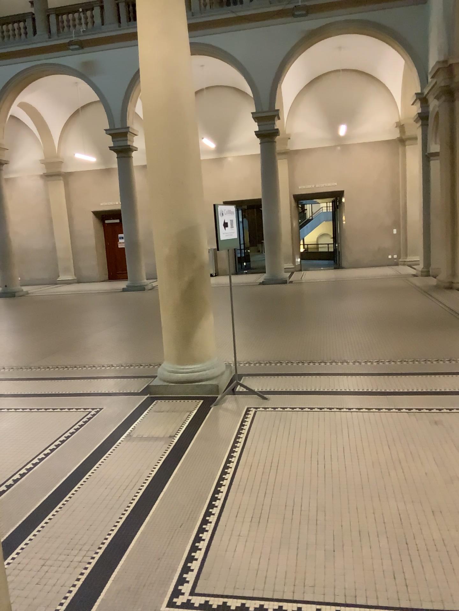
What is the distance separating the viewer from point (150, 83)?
15.8 ft

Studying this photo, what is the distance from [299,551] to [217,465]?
1.06m

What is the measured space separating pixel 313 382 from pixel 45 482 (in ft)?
8.72

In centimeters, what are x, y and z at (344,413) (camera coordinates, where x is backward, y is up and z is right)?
(-419, -94, 96)

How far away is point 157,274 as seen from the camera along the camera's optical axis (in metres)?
4.97

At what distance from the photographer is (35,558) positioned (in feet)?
8.36

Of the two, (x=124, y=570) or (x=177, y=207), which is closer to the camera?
(x=124, y=570)

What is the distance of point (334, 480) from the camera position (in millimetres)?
3127

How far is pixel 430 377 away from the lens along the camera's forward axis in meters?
4.81

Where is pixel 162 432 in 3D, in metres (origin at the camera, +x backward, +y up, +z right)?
(-4.05, -1.06, -0.53)

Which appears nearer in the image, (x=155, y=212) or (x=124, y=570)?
(x=124, y=570)

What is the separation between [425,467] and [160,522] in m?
1.67

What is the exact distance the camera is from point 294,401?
4547 millimetres

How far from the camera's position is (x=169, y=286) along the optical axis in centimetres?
494

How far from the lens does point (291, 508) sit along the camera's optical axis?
2.83m

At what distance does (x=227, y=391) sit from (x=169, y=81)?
2.96 m

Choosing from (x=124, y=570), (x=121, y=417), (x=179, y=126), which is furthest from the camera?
(x=179, y=126)

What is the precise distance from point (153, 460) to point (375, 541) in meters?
1.64

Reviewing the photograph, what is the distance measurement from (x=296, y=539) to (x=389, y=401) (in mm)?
2080

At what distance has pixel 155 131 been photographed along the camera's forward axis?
15.7 feet

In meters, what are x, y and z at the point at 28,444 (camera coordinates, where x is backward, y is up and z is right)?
(-3.98, -1.14, -1.57)

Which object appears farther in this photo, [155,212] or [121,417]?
[155,212]

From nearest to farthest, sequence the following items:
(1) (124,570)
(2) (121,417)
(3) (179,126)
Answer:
(1) (124,570) < (2) (121,417) < (3) (179,126)
